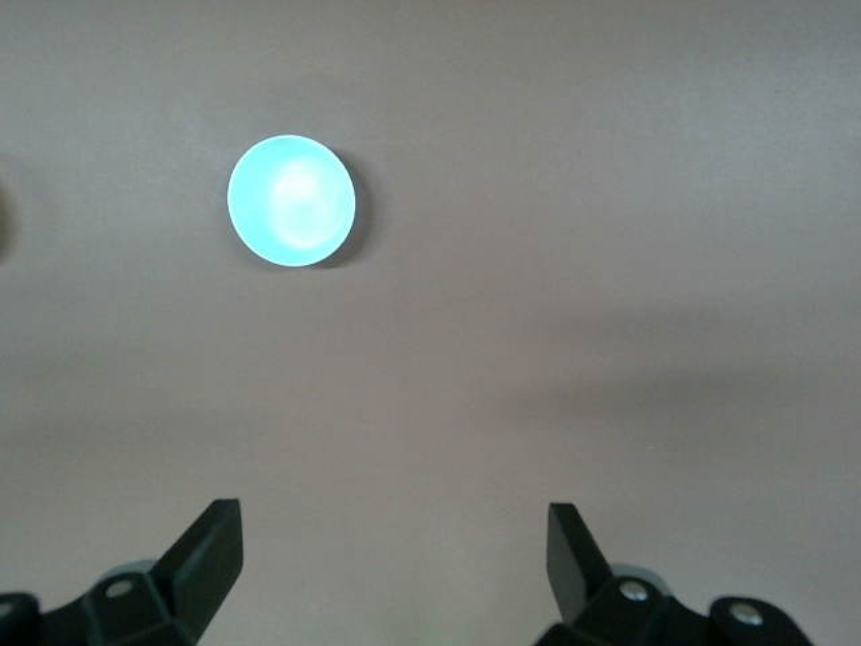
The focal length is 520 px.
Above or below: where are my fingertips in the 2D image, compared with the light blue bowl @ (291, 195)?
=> below
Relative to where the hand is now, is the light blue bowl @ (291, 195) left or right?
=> left
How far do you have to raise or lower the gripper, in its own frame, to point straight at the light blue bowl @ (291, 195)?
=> 14.7 cm up
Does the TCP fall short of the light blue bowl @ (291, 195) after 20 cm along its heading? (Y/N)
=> Y
